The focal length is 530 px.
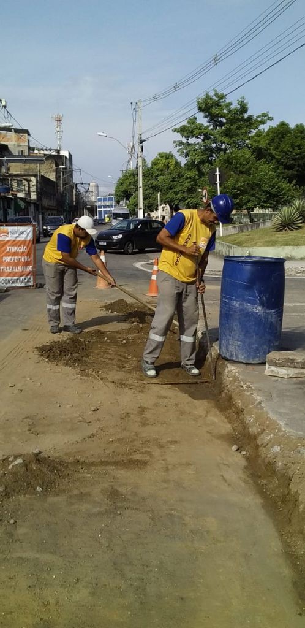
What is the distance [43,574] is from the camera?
249 cm

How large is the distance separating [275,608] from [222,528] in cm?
60

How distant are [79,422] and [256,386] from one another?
1.60 meters

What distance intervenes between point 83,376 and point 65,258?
2.24 meters

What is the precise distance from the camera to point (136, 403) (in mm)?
4785

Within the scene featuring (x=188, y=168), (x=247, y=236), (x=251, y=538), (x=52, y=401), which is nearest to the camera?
(x=251, y=538)

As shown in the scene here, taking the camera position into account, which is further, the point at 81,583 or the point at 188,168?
the point at 188,168

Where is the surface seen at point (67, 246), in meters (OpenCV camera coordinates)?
(-1.15, -0.91, 7.20)

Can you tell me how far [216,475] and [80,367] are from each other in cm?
260

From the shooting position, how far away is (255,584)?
8.16ft

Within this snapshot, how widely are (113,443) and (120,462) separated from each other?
31 centimetres

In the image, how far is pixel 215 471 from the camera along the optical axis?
3553 millimetres

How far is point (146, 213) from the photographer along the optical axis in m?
65.8

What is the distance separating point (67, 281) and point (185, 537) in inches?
203

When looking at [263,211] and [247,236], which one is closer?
[247,236]

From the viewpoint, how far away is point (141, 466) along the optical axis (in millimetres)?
3586

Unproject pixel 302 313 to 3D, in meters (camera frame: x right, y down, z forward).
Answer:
(2.40, 0.00, 8.52)

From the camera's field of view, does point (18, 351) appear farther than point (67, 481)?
Yes

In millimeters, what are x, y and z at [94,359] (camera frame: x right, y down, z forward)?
(-672, 517, 6121)

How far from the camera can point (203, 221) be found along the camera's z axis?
515 cm

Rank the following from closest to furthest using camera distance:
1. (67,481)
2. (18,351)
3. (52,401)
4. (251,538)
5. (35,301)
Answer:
(251,538)
(67,481)
(52,401)
(18,351)
(35,301)

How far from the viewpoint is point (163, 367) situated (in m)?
5.86

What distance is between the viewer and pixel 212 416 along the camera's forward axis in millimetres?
4586
